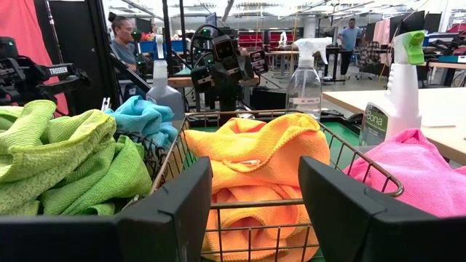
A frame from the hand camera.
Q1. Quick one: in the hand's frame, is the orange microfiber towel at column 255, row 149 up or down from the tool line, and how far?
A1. down 7.5 centimeters

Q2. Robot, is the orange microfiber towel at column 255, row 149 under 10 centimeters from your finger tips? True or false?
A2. false

